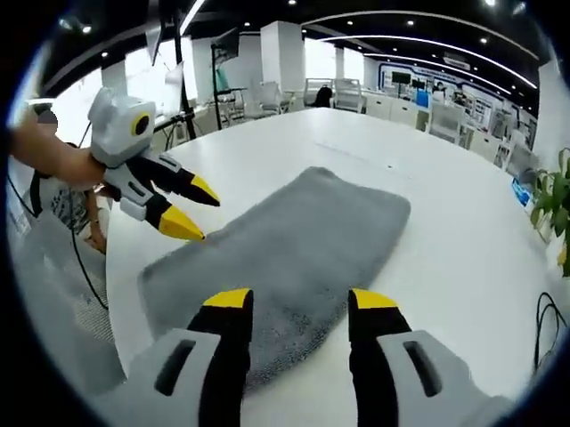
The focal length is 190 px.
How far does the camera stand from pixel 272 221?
10.30 inches

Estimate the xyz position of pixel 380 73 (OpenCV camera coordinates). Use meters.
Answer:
(3.273, -5.135, 5.290)

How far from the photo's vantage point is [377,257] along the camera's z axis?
204 mm

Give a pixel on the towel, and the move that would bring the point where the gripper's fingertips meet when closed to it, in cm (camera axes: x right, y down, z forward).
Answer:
[299,240], offset (-0.5, -1.4, 10.7)

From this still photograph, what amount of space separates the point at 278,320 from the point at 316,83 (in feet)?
10.639

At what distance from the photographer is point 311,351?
0.130 meters

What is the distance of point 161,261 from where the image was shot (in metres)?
0.206

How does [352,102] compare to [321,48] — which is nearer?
[352,102]

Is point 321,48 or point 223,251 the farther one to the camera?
point 321,48

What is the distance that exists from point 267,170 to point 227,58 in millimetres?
1831

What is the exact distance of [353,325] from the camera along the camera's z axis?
0.080 metres

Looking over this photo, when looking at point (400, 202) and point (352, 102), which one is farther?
point (352, 102)

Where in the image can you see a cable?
(545, 311)

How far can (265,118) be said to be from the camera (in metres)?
0.857

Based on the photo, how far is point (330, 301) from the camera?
170 mm

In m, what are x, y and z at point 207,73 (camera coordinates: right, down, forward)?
(-2.110, -3.245, 3.326)

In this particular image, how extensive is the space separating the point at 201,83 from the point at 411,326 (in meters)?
5.044

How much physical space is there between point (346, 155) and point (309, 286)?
0.357m

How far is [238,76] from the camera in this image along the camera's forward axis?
12.347 feet
